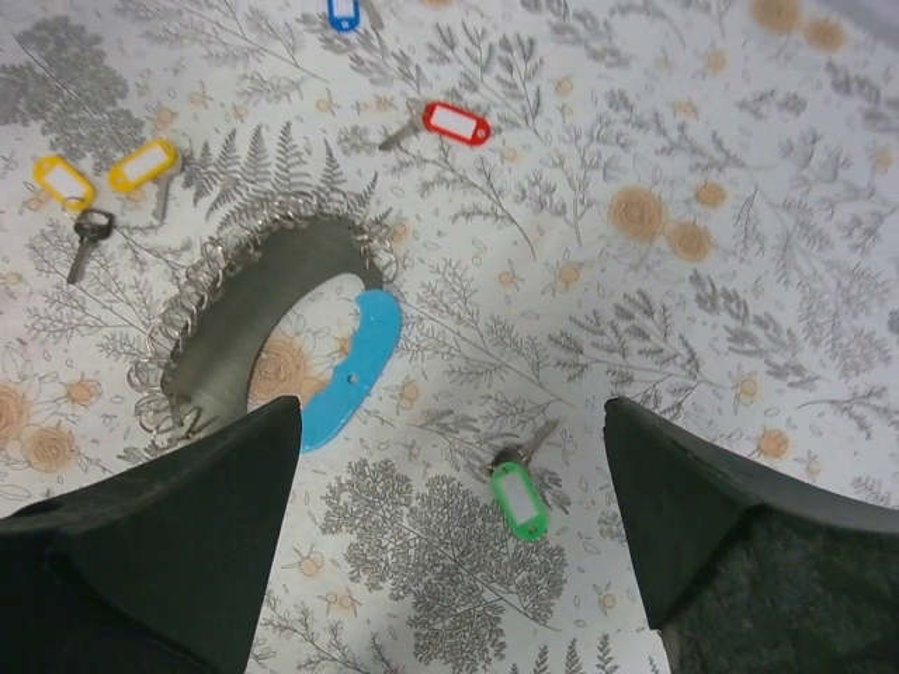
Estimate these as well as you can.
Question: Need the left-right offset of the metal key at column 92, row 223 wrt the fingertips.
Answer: Left 0.240 meters.

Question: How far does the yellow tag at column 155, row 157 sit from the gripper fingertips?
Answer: 0.330 meters.

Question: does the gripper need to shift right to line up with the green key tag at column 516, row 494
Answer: Yes.

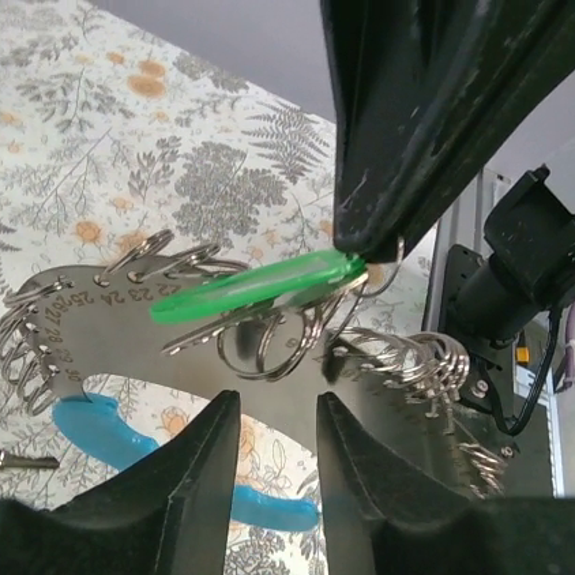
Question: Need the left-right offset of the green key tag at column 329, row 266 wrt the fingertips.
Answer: Right 0.012 meters.

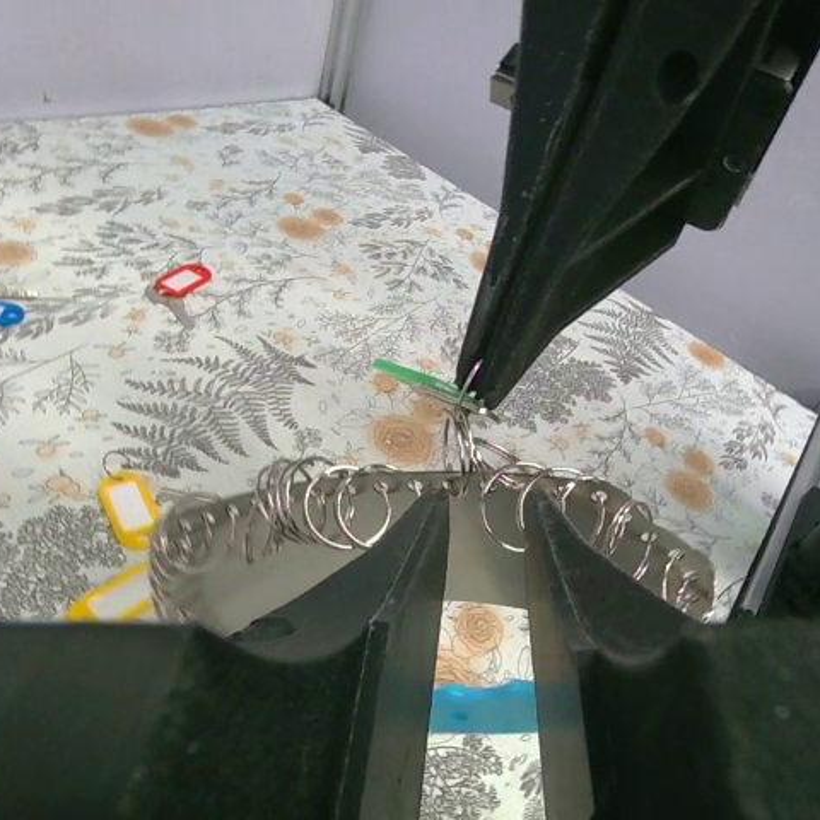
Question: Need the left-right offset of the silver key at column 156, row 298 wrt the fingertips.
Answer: Left 0.238 meters.

